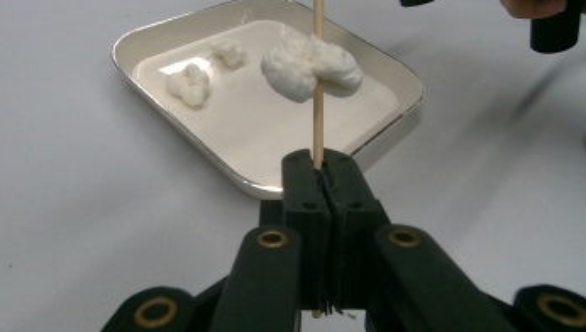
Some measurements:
Estimate how far from the lens the point at (138, 282) is. Measure in centimeters. Roughly is fine.
I'd say 14 cm.
What's the camera depth reading for the point at (544, 263)? Measure in centimeters. Roughly is fine.
Close to 18 cm.
which of the point at (466, 132) and the point at (276, 161) does the camera see from farther away
The point at (466, 132) is further away.
Estimate how far from the lens the point at (414, 182) is. Measure in centimeters. Roughly is fine.
The camera is 20 cm from the point at (414, 182).
Range to the point at (466, 222)? Measure in centimeters. Roughly is fine.
Its depth is about 19 cm.
camera to the point at (539, 24) distance pls
Measure in centimeters. Roughly is fine.
Somewhere near 21 cm.
